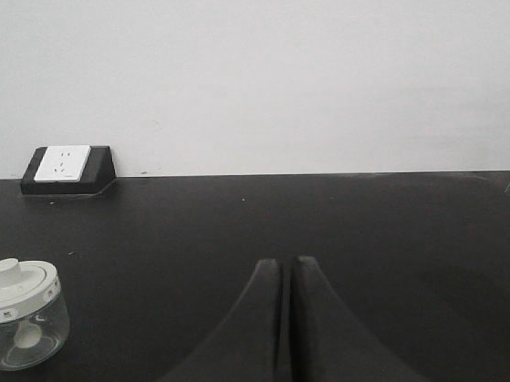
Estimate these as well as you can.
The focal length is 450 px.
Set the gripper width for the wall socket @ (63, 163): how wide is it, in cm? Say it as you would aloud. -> Nine centimetres
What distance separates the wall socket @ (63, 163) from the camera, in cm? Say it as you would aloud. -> Eighty-six centimetres
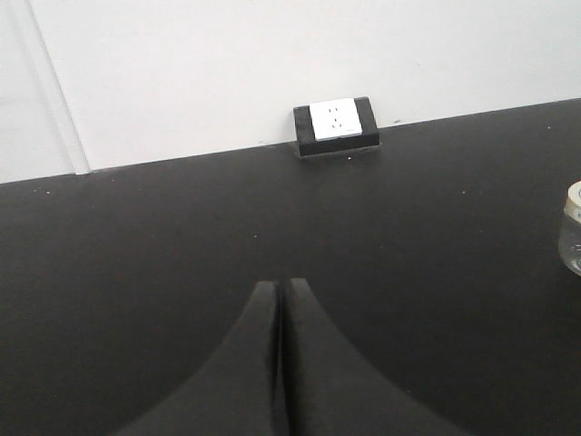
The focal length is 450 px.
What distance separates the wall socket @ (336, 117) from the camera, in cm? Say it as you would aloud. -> Eighty-three centimetres
